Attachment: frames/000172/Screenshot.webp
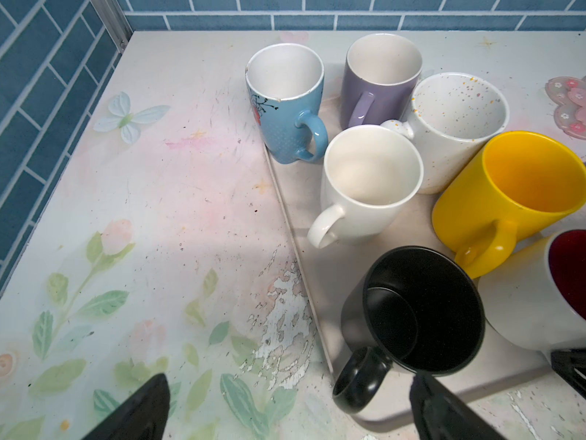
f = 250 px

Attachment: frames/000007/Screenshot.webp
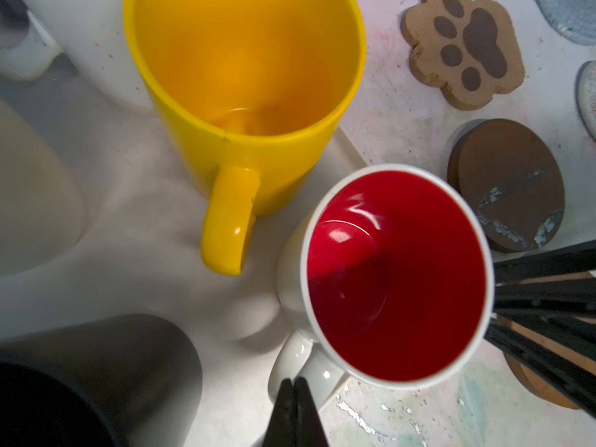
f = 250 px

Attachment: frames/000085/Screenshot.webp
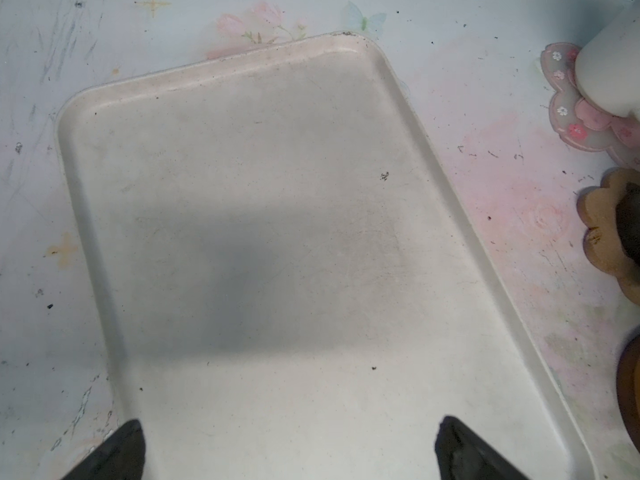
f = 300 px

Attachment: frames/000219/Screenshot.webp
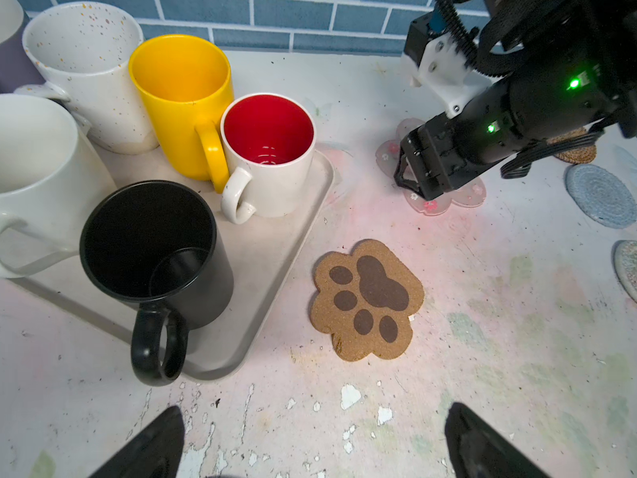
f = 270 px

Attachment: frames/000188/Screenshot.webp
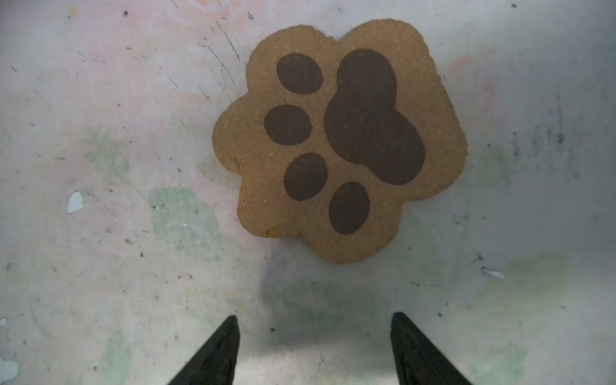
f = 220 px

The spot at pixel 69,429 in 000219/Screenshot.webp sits 19.8 cm from the camera.
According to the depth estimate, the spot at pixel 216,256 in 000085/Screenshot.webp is 20.6 cm from the camera.
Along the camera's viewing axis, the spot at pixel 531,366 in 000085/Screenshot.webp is 23.0 cm out.
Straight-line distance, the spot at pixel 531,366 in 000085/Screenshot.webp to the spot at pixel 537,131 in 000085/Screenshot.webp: 20.1 cm.
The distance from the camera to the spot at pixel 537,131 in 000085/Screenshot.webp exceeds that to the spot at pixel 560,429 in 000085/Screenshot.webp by 8.1 cm.
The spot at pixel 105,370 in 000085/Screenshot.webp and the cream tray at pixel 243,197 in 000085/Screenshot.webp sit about 14.1 cm from each other.
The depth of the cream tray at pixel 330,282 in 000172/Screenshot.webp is 27.4 cm.
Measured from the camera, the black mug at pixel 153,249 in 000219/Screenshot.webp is 23.4 cm away.
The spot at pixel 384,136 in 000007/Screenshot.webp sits 21.1 cm from the camera.
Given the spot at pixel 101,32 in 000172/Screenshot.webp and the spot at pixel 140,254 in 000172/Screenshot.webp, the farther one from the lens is the spot at pixel 101,32 in 000172/Screenshot.webp.
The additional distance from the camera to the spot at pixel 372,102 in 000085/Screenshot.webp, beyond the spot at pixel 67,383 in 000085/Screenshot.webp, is 10.5 cm.
